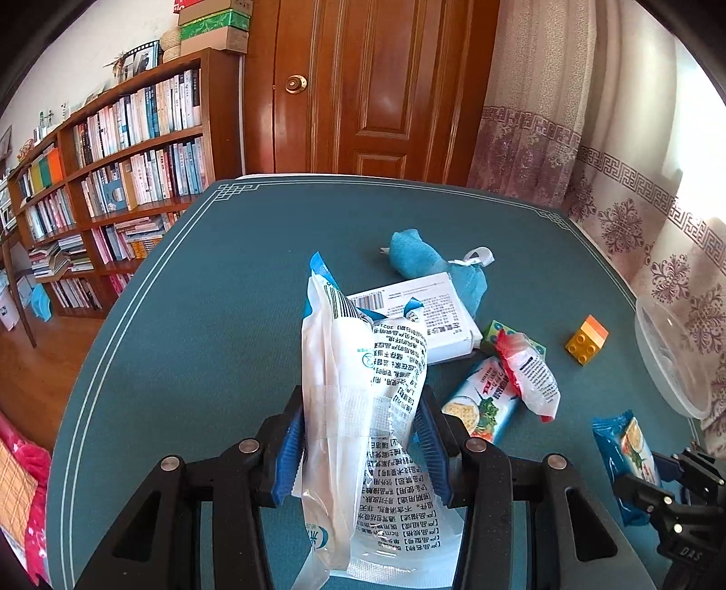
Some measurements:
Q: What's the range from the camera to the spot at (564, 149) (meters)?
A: 0.424 meters or so.
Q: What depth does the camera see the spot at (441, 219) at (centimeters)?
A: Approximately 38.6 centimeters.
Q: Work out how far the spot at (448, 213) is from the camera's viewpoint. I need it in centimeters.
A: About 40.2 centimeters.
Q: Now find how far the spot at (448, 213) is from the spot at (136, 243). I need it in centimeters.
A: It's about 121.8 centimeters.
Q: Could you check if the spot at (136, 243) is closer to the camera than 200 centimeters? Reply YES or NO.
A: YES.
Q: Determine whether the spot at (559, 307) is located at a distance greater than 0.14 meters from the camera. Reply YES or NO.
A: YES.
